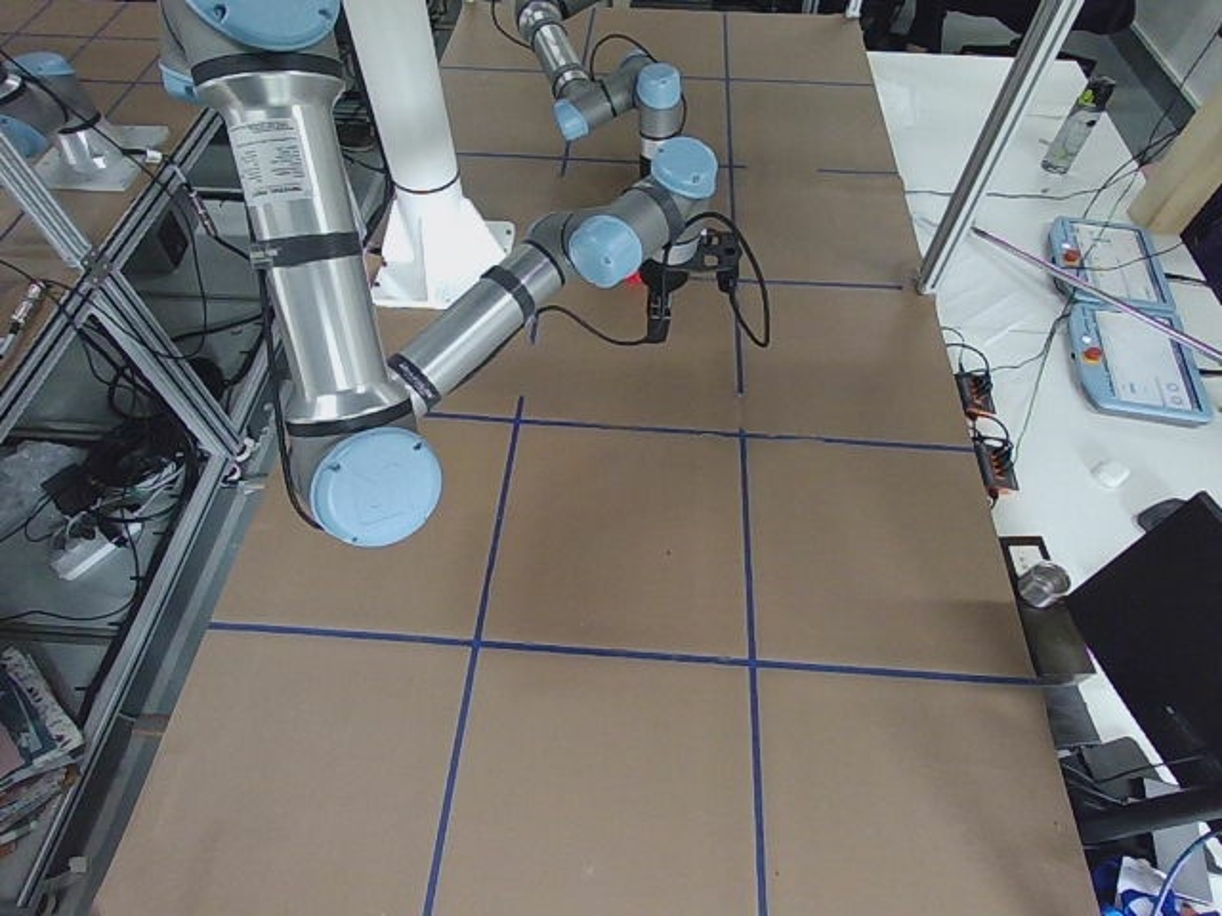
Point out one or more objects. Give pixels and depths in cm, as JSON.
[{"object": "aluminium frame post", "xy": [1014, 115], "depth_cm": 111.5}, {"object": "metal cup", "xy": [1041, 586], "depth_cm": 108.6}, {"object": "black laptop", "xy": [1152, 623], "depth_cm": 85.9}, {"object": "stack of books", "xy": [41, 749], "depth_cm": 153.1}, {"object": "grabber reacher stick", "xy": [1144, 317], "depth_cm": 150.9}, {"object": "plastic bottle", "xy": [1066, 149], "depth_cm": 181.2}]
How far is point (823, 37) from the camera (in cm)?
207.5
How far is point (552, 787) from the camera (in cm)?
91.5
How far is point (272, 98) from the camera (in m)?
0.575
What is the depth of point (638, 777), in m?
0.924
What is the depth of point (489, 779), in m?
0.922
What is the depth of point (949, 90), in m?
2.102
